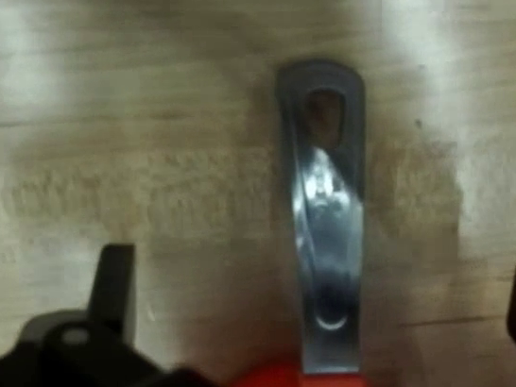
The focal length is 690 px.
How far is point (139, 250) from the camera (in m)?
0.171
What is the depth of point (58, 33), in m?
0.155
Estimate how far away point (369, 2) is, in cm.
15.8
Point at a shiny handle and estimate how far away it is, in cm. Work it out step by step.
Pixel: (324, 170)
Edge pixels: (320, 60), (320, 373)
Size in the image = 373 - 60 = 313 px
Physical size ~ 7.1 cm
Distance = focal length * physical size / size in the image = 690 * 7.1 / 313 = 15.7 cm
